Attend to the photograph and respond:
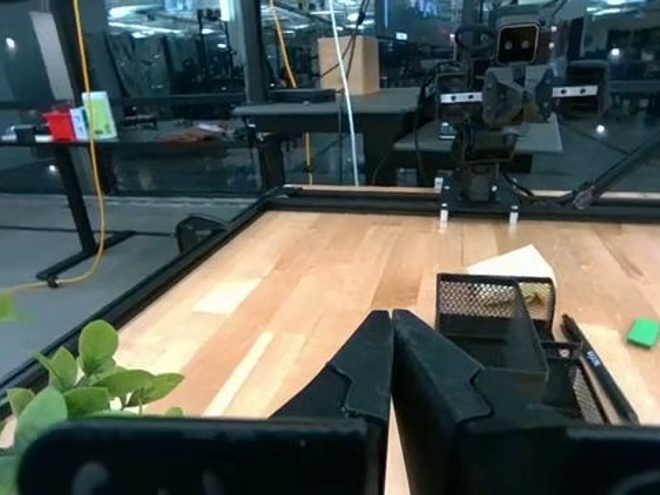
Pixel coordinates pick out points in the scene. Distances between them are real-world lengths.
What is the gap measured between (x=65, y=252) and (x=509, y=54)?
127.76 inches

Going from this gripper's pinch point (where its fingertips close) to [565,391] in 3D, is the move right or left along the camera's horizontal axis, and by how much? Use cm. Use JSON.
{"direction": "right", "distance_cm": 15.8}

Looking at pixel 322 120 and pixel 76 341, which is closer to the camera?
pixel 76 341

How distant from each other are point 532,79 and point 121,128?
8.291 ft

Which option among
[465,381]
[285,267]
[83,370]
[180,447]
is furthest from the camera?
[285,267]

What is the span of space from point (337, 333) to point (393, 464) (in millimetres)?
160

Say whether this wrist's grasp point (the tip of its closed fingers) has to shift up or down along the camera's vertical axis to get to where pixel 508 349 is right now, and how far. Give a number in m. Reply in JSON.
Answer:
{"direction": "down", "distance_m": 0.047}

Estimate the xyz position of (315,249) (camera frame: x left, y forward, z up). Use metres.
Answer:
(0.020, 0.631, -0.003)

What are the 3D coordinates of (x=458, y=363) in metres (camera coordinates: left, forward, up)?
(-0.022, 0.074, -0.020)

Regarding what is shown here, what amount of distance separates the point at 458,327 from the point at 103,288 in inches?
102.08

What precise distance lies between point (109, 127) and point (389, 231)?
2.029m

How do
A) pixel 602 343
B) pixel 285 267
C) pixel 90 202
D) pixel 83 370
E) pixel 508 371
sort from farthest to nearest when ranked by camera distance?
pixel 90 202 > pixel 285 267 > pixel 602 343 > pixel 508 371 > pixel 83 370

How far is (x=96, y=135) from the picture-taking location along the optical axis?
2.223m

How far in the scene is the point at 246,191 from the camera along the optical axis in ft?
12.416

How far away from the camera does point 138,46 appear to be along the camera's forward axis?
354.6 cm

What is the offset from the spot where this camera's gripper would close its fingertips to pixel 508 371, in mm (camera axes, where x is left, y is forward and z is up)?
(-72, 102, -40)

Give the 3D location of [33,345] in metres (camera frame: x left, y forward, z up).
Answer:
(1.318, 2.019, -0.438)

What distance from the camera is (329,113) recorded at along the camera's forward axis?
1.068m

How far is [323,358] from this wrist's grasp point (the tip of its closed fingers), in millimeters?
297

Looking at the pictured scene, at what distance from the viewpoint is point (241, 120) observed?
119.8 cm

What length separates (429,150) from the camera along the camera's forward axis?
98.8cm

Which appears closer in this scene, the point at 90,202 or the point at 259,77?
the point at 259,77

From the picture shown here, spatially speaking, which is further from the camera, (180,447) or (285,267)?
(285,267)

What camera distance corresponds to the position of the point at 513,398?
62mm

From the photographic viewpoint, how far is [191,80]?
139.78 inches

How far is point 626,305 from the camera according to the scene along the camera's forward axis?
44.1 cm

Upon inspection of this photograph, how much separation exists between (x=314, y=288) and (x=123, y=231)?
10.517 feet
